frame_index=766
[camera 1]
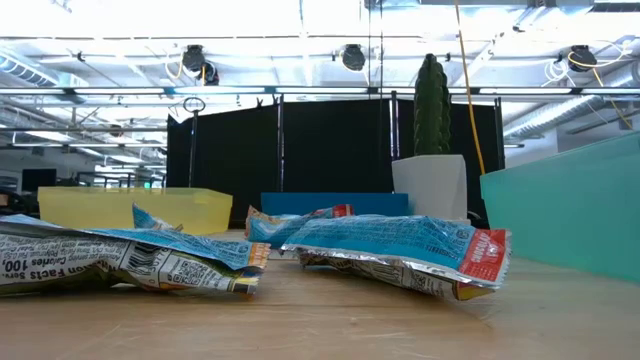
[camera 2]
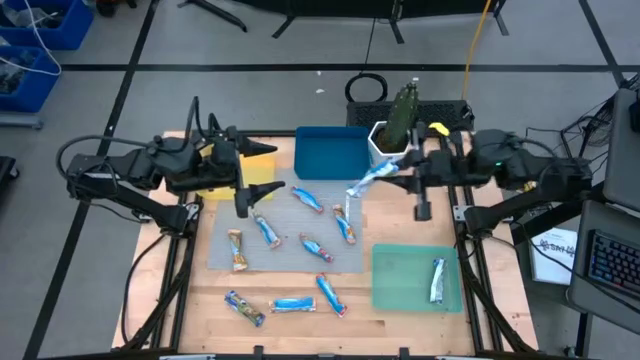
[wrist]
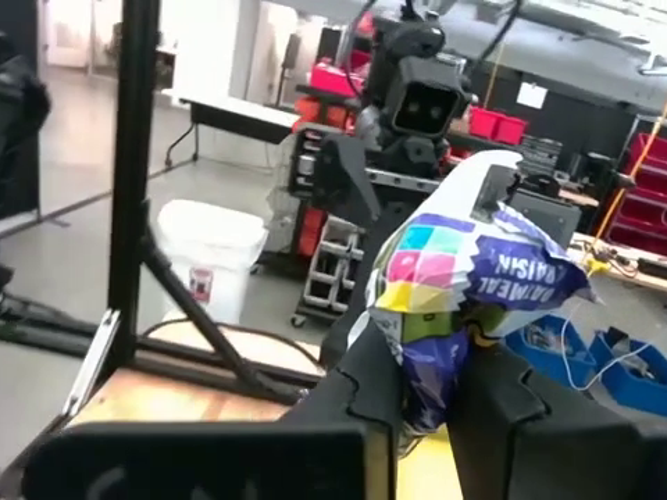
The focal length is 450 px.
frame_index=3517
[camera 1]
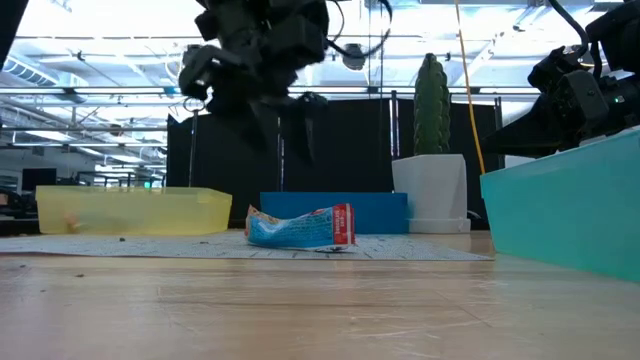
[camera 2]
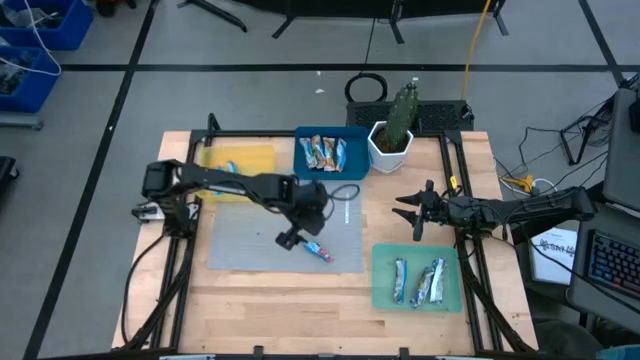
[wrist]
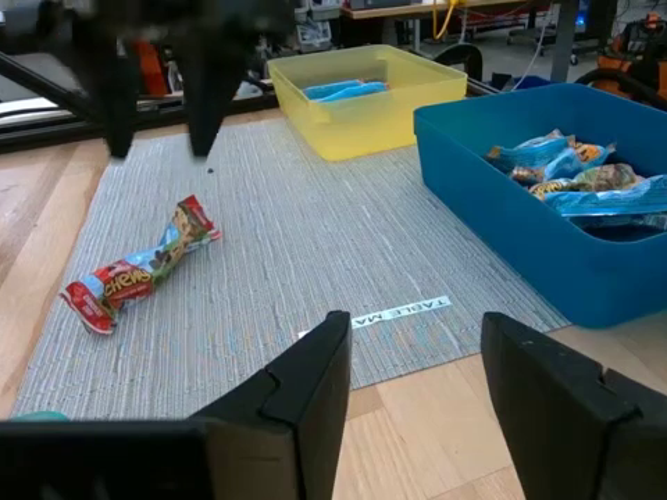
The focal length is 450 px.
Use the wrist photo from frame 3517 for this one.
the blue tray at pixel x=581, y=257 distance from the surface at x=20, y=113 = 0.82 m
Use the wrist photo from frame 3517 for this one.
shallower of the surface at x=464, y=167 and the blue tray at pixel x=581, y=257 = the blue tray at pixel x=581, y=257
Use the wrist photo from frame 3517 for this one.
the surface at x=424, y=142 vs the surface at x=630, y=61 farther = the surface at x=630, y=61
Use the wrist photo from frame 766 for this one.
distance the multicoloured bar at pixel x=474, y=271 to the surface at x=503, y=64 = 5.53 m
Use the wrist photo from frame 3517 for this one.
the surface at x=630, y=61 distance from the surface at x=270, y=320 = 2.81 m
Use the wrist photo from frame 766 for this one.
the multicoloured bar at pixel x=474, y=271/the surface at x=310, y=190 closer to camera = the multicoloured bar at pixel x=474, y=271
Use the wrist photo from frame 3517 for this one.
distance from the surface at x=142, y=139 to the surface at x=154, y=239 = 0.29 m
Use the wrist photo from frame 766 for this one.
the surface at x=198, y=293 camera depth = 2.16 m
